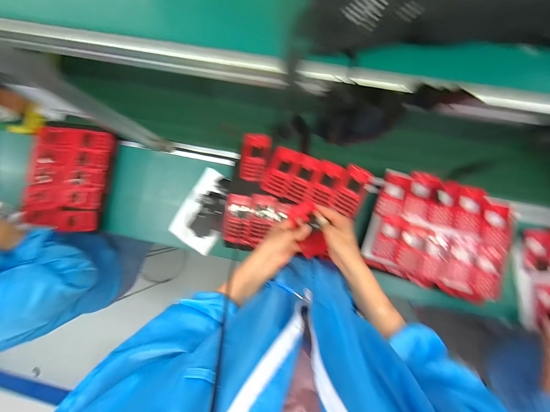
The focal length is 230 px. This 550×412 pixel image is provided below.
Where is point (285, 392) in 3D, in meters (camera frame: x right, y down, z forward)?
(0.010, 0.180, 0.226)

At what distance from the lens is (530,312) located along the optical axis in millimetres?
680

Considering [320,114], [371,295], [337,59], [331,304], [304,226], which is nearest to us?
[337,59]

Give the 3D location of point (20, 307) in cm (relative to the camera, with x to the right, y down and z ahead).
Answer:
(-65.4, 26.2, 60.1)

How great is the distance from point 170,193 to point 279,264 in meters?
0.577

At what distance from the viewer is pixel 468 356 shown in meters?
1.087

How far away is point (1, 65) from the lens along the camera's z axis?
36.4 cm

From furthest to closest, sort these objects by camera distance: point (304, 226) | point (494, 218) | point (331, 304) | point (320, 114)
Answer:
point (494, 218) → point (304, 226) → point (331, 304) → point (320, 114)

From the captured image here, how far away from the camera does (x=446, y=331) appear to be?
119.7cm

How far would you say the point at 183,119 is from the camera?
903mm

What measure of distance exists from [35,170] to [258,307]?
0.964 m

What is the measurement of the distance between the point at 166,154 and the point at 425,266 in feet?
2.842

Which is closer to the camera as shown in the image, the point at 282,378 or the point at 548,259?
the point at 282,378

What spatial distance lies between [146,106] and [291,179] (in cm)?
56.6

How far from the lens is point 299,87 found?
11.97 inches

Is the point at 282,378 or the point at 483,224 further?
the point at 483,224

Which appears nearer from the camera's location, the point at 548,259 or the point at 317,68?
the point at 317,68

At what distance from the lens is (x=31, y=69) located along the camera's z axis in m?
0.396

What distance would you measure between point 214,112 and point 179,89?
0.158 metres

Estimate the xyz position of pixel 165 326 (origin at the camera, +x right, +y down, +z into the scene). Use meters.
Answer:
(-0.162, 0.177, 0.344)

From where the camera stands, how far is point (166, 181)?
2.713 feet

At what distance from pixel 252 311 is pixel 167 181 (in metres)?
0.637

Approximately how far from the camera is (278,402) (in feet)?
0.707
